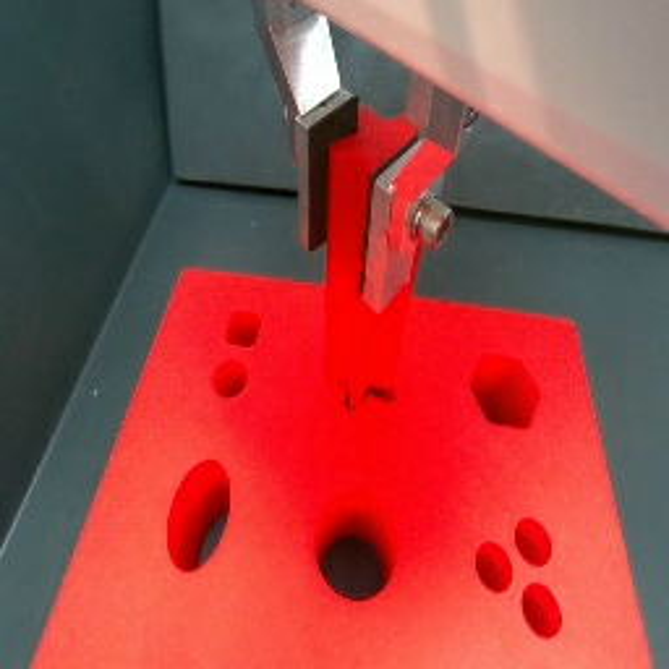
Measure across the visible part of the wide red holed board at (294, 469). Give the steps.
Actual size ≈ 22.7 cm
Edges: (107, 468), (606, 473)
Size in the image = √((606 - 107)² + (473 - 468)²) = 499 px
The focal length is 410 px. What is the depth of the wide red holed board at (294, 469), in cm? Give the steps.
Distance from the camera = focal length · actual size / size in the image = 410 · 22.7 / 499 = 18.7 cm
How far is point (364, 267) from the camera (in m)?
0.147
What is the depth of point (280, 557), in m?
0.168
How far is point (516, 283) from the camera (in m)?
0.303
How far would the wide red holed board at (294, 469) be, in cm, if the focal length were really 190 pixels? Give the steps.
Distance from the camera = focal length · actual size / size in the image = 190 · 22.7 / 499 = 8.6 cm
